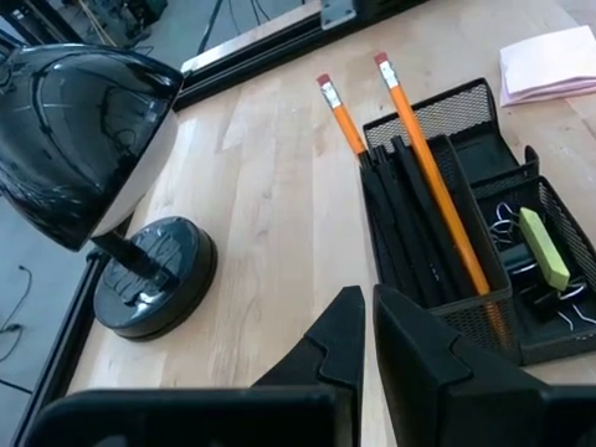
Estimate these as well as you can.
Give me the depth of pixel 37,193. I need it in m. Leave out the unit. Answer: 0.230
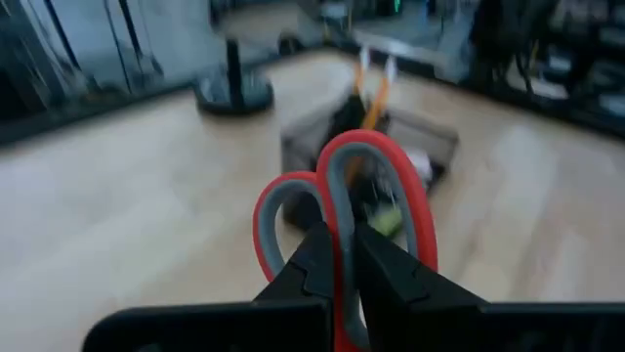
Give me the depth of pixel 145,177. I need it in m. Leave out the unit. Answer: 0.354
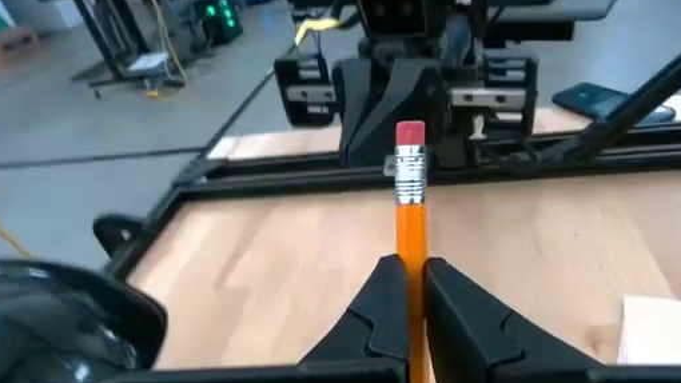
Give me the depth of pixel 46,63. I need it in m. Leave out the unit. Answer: 5.426
